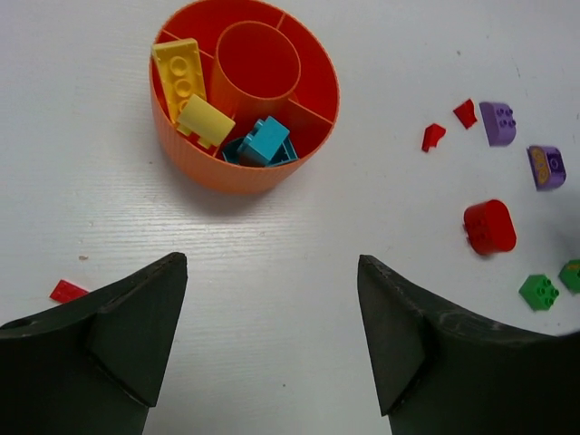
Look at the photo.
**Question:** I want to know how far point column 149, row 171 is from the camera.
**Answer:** 327 millimeters or so.

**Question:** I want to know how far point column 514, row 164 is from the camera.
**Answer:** About 483 millimeters from the camera.

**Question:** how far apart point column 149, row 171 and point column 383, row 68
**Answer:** Around 312 millimeters, point to point.

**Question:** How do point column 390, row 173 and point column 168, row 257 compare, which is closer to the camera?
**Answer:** Point column 168, row 257.

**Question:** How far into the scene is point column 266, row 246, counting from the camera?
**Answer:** I'd estimate 348 millimeters.

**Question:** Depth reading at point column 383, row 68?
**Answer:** Maybe 444 millimeters.

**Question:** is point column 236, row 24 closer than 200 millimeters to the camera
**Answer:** No.

